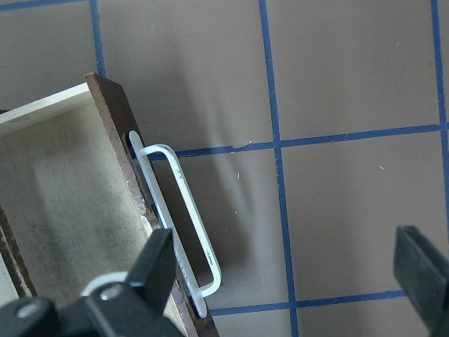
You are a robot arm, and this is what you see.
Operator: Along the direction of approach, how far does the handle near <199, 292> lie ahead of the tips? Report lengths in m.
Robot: 0.194 m
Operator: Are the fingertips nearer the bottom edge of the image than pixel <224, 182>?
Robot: yes
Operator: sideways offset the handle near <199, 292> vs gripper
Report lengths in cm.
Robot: 7.6 cm to the left
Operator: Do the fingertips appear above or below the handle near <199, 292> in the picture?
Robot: above
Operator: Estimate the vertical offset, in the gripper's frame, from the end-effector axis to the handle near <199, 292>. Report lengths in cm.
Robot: 15.5 cm down
